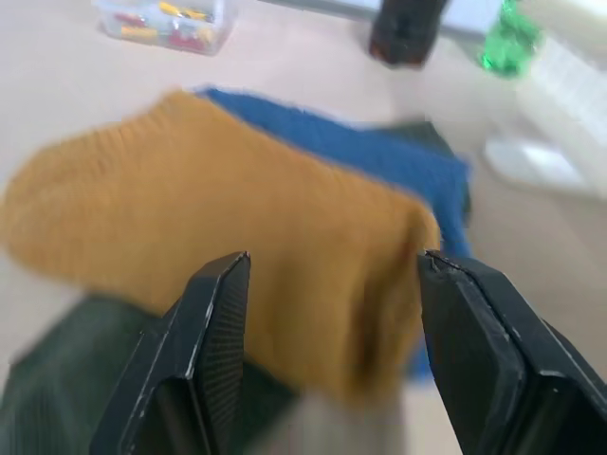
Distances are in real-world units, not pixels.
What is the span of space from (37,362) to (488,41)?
0.438m

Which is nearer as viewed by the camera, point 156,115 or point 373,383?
point 373,383

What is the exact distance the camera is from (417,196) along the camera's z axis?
0.453ft

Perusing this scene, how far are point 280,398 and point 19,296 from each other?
0.309 ft

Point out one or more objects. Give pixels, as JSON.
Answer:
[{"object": "sock", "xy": [217, 227]}]

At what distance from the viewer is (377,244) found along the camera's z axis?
115mm

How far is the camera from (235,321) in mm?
82

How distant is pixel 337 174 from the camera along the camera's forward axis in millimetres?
130

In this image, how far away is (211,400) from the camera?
64 mm

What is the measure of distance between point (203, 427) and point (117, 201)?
0.301 ft

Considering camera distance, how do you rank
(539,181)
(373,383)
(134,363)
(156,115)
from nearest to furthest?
(134,363) → (373,383) → (156,115) → (539,181)

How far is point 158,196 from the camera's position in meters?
0.131

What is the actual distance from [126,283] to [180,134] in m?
0.061

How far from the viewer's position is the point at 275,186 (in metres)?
0.132

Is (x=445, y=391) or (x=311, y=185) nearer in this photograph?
(x=445, y=391)

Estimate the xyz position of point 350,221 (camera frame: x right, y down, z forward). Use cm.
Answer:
(1.7, -0.2, 11.9)

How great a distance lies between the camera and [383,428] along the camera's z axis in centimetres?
10.5

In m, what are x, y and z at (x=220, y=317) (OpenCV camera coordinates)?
(-0.015, 0.018, 0.073)
